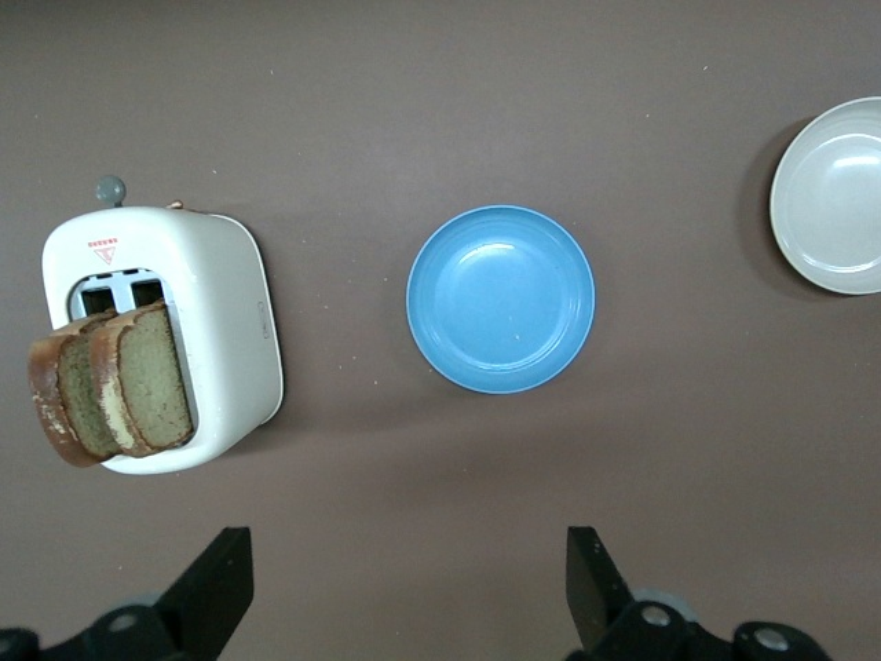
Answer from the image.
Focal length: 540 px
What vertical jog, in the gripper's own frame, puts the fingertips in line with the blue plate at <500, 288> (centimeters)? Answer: 7.7 centimeters up
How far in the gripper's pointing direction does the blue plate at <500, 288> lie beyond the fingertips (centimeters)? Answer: 41.9 centimeters
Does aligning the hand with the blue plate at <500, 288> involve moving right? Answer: yes
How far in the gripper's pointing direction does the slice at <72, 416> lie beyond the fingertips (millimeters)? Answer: 204 millimeters
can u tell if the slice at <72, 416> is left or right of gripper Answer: left
